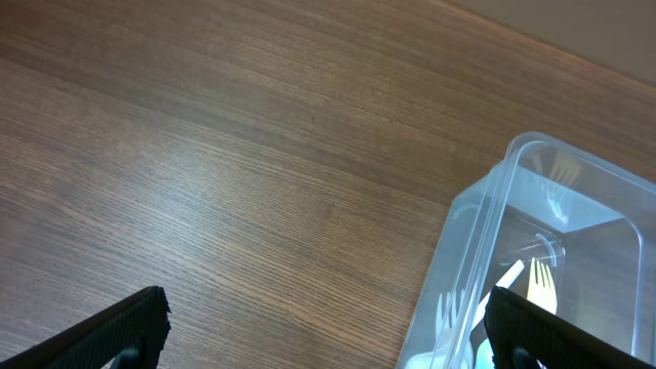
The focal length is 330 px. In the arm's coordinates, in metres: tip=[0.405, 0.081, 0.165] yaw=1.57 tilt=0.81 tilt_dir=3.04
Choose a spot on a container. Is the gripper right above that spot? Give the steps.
Container: pixel (559, 209)
Spot straight below the gripper: (301, 304)
Error right in the image ≈ 0.207 m
Error up in the image ≈ 0.075 m
Image right, in the arm's axes = (cos(yaw), sin(yaw)) = (cos(1.57), sin(1.57)) = (0.001, 1.000)
Image up, in the arm's axes = (-sin(yaw), cos(yaw)) = (-1.000, 0.001)
Move = error right · image right + error up · image up = 0.207 · (0.001, 1.000) + 0.075 · (-1.000, 0.001) = (-0.075, 0.207) m
Goal = tip + move = (0.405, 0.081) + (-0.075, 0.207) = (0.330, 0.288) m
Distance to move = √((-0.075)² + 0.207²) = 0.220 m
Lined up (within 0.02 m)? 0.220 ≥ 0.02, so no
